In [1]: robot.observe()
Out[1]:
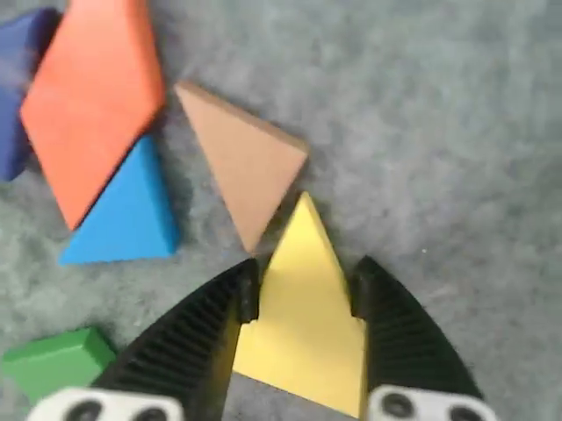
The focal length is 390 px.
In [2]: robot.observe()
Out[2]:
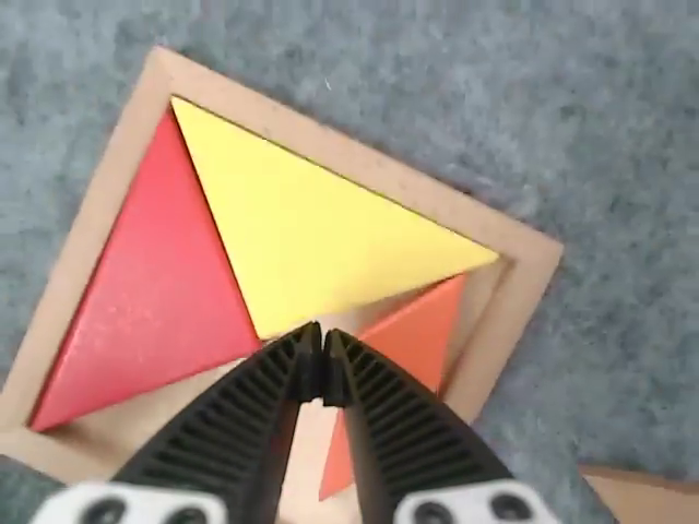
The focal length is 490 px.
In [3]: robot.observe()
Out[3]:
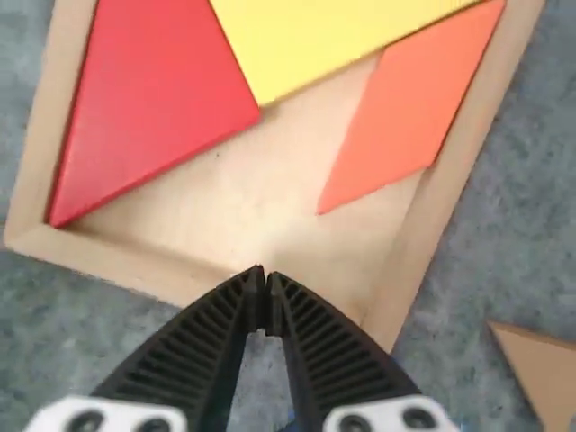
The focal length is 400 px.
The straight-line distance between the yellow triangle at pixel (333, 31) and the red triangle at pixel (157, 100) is 5.1cm.
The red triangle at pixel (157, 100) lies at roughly 11.0cm from the camera.
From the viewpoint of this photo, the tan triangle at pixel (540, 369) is 13.0cm away.
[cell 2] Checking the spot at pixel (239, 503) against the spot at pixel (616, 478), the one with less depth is the spot at pixel (239, 503).
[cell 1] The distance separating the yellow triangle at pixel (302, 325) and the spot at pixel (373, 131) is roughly 6.2cm.
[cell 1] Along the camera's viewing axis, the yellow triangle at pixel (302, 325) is 12.0cm out.
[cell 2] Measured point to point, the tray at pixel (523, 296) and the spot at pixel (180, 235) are 9.3cm apart.
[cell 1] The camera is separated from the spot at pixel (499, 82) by 9.0cm.
